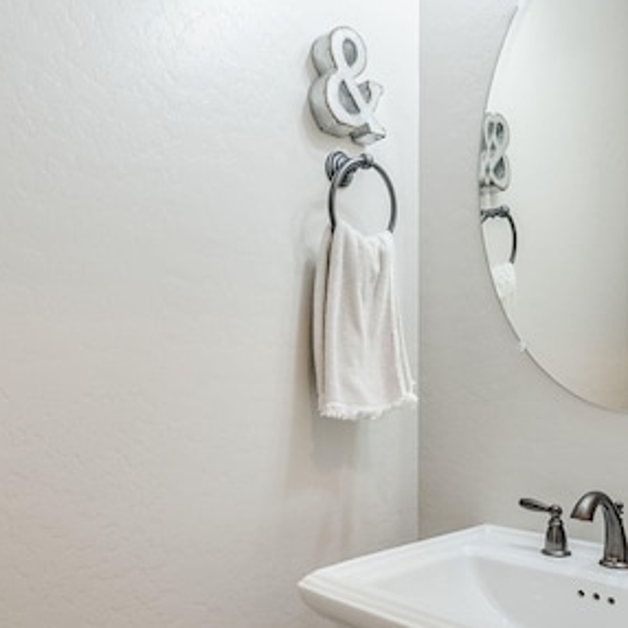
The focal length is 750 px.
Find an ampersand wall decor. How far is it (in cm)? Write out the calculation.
Location: (343, 88)
Edge pixels: (332, 31), (359, 143)
Span in pixels = sqrt((359 - 332)^2 + (143 - 31)^2) = 115 px
Real span ≈ 17.1 cm
Distance from the camera = focal length * real span / span in pixels = 750 * 17.1 / 115 = 111.5 cm
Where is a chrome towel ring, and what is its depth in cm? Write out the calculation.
Location: (345, 176)
Edge pixels: (323, 161), (394, 214)
Span in pixels = sqrt((394 - 323)^2 + (214 - 161)^2) = 89 px
Real span ≈ 13.2 cm
Distance from the camera = focal length * real span / span in pixels = 750 * 13.2 / 89 = 111.2 cm
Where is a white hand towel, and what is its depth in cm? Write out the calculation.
Location: (359, 328)
Edge pixels: (348, 225), (365, 416)
Span in pixels = sqrt((365 - 348)^2 + (416 - 225)^2) = 192 px
Real span ≈ 28.5 cm
Distance from the camera = focal length * real span / span in pixels = 750 * 28.5 / 192 = 111.3 cm
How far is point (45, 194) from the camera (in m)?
0.864
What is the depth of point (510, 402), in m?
1.189
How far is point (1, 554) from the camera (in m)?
0.835
